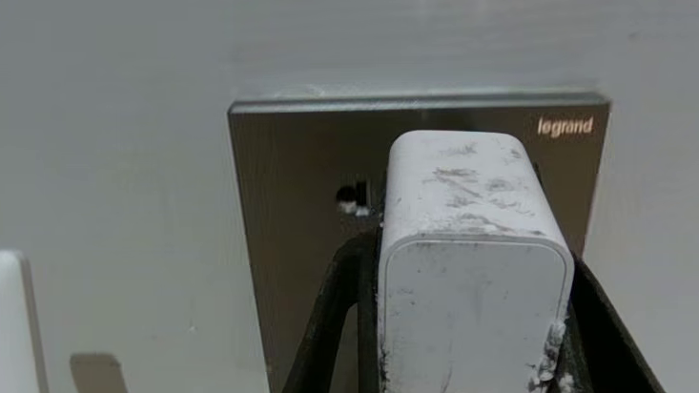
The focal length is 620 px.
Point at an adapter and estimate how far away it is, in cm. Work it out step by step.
Position in the image: (471, 311)
Edge pixels: (378, 327), (562, 338)
Size in the image = sqrt((562 - 378)^2 + (338 - 327)^2) = 184 px
Physical size ≈ 3.3 cm
Depth = focal length * physical size / size in the image = 620 * 3.3 / 184 = 11.1 cm
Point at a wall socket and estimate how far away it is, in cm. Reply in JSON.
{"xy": [287, 217], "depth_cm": 15.6}
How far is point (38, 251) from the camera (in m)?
0.165
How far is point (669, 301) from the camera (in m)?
0.189
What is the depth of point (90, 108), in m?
0.147
